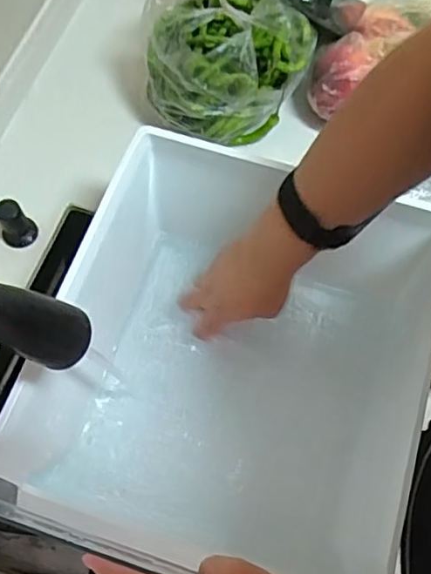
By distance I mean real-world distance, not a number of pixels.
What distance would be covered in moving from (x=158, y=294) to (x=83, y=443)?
0.193 meters

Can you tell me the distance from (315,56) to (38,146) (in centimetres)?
38.8

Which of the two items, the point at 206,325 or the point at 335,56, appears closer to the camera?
the point at 206,325

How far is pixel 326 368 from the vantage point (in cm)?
64.0

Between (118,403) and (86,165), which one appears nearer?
(118,403)

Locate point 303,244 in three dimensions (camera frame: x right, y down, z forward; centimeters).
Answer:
(7.5, -3.5, 50.1)

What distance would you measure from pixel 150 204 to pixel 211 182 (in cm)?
8.6

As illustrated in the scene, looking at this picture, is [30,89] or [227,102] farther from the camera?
[30,89]

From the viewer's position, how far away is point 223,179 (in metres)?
0.627

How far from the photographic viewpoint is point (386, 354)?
24.43 inches

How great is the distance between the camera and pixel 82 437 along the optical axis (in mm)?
623

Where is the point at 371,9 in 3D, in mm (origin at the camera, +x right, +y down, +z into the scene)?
(194, -341, 768)

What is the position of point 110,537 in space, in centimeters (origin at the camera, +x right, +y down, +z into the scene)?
(-10.2, 24.5, 54.3)

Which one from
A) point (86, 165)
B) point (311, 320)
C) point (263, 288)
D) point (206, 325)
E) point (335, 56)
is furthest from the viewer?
point (86, 165)

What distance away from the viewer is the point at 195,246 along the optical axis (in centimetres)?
69.2

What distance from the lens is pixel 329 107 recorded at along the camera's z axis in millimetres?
769

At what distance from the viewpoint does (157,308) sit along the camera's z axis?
2.261ft

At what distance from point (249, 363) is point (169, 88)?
13.70 inches

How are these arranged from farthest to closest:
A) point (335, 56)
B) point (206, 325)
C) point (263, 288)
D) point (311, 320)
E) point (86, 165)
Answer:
point (86, 165) > point (335, 56) > point (311, 320) > point (206, 325) > point (263, 288)

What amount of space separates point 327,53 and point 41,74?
0.375 m

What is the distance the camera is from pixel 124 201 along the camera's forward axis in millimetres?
685

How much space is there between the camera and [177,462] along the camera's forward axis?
0.609 meters

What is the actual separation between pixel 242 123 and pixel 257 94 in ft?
0.145
